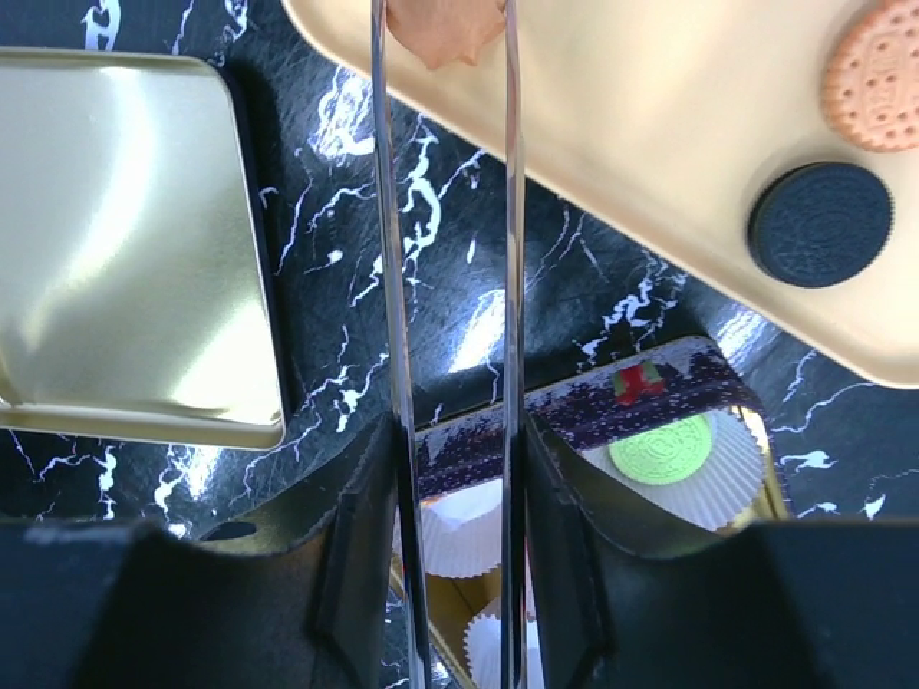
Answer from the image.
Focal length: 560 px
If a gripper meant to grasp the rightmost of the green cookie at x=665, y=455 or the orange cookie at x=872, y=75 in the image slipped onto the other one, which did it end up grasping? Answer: The green cookie.
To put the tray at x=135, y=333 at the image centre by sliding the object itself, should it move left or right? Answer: Right.
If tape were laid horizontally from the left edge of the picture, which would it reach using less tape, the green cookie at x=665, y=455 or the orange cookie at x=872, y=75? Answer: The green cookie.
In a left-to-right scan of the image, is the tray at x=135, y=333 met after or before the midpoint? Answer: Before.
